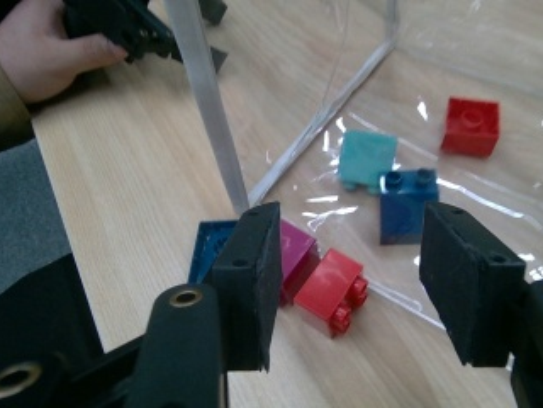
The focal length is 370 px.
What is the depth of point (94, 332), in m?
0.265
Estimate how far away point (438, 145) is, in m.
0.249
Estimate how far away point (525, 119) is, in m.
0.254
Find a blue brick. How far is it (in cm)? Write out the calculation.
Position in the image: (408, 186)
Edge pixels: (409, 170), (409, 242)
Span in the image = 242 - 170 = 72 px
True span ≈ 4.0 cm
Depth = focal length · true span / span in the image = 370 · 4.0 / 72 = 20.6 cm
